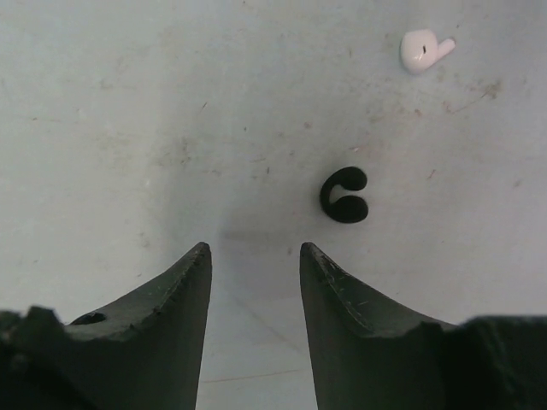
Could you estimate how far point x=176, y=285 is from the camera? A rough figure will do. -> 10 cm.
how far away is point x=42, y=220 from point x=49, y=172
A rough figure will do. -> 2 cm.
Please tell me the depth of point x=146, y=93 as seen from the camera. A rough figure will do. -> 13 cm.
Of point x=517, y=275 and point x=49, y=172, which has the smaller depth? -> Point x=49, y=172.
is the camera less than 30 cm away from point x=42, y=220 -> Yes.
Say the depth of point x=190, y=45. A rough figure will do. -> 13 cm.
